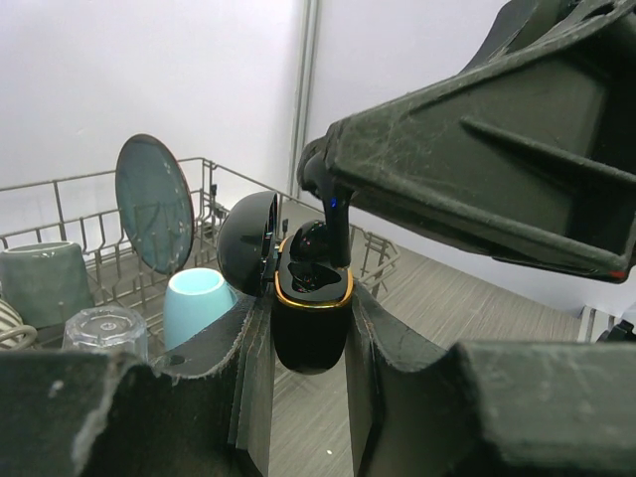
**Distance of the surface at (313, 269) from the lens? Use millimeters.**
116 mm

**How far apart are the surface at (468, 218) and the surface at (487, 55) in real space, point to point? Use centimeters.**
7.6 cm

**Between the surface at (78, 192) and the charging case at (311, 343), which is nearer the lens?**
the charging case at (311, 343)

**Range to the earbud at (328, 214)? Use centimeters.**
9.7 cm

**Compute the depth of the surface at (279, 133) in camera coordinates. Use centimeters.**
96.3 cm

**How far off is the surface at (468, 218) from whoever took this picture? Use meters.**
0.093 m

